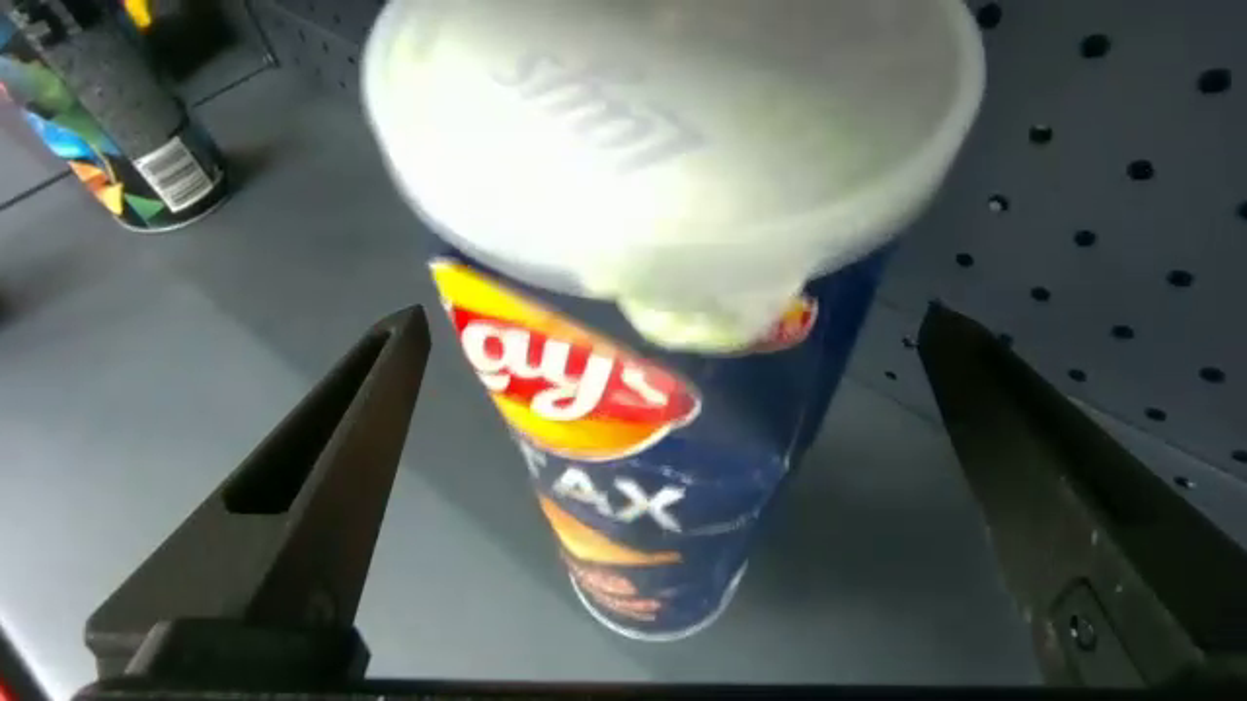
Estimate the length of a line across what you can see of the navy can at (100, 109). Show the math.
Real span ≈ 6.1 cm
Edges: (49, 149), (151, 71)
Apparent span = √((151 − 49)² + (149 − 71)²) = 128 px
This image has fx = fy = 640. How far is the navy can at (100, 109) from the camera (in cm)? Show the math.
Distance from the camera = focal length × real span / apparent span = 640 × 6.1 / 128 = 30.5 cm
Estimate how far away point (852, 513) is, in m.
0.256
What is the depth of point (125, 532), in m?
0.256
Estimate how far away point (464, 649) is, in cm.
23.1
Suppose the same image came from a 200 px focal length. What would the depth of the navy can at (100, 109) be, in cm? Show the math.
Distance from the camera = focal length × real span / apparent span = 200 × 6.1 / 128 = 9.5 cm
